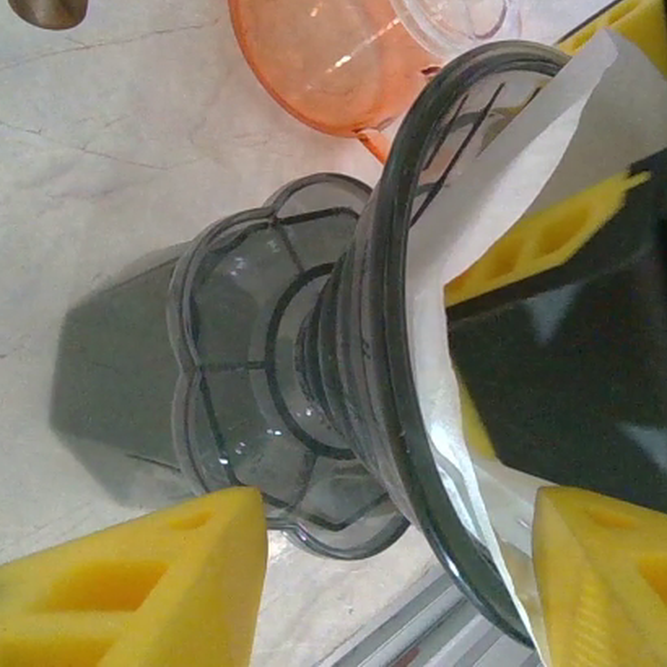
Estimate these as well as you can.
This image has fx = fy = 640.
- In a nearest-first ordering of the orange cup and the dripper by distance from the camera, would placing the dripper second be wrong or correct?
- Wrong.
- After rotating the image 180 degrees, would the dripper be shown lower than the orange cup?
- No.
